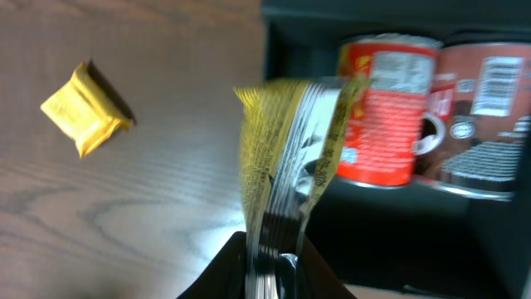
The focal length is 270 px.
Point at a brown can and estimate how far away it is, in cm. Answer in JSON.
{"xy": [476, 120], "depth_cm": 17.4}
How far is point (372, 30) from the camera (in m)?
0.172
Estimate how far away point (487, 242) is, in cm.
21.6
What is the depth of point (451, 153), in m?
0.184
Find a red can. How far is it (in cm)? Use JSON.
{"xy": [392, 56], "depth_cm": 17.1}
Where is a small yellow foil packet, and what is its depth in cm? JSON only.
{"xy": [80, 108], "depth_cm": 25.2}
